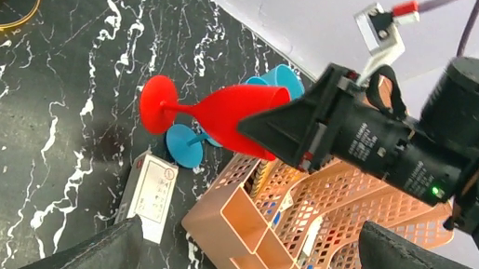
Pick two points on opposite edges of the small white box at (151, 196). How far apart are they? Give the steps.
Physical span ≈ 6.2 cm
Endpoints: (124, 188), (170, 202)
Span in the image = √((170 - 124)² + (202 - 188)²) = 48 px
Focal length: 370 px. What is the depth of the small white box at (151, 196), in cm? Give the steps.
Distance from the camera = focal length × physical span / span in the image = 370 × 6.2 / 48 = 47.8 cm
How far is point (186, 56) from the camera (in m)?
0.648
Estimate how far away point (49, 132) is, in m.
0.436
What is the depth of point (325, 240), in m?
0.726
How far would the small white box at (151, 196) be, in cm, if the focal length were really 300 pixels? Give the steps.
Distance from the camera = focal length × physical span / span in the image = 300 × 6.2 / 48 = 38.8 cm
